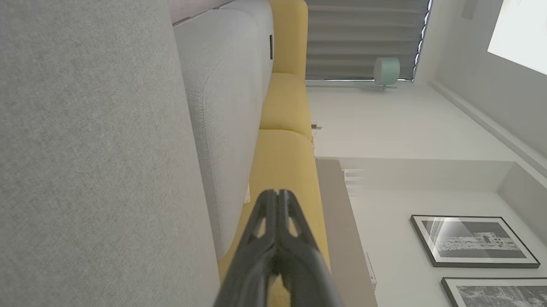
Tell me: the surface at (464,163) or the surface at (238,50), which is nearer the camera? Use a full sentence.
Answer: Looking at the surface at (464,163) and the surface at (238,50), what sits nearer the lens is the surface at (238,50).
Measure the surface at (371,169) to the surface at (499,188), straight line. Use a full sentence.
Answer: Measured point to point, the surface at (371,169) and the surface at (499,188) are 3.3 ft apart.
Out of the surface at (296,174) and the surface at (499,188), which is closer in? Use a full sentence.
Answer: The nearer to the camera, of the surface at (296,174) and the surface at (499,188), is the surface at (296,174).
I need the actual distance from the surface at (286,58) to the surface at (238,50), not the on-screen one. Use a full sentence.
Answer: The real-world distance between the surface at (286,58) and the surface at (238,50) is approximately 6.6 ft.
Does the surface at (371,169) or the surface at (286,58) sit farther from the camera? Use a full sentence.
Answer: In this photo, of the surface at (371,169) and the surface at (286,58), the more distant one is the surface at (286,58).
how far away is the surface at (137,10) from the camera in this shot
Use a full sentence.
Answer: Relative to the camera, the surface at (137,10) sits at a depth of 0.8 ft.
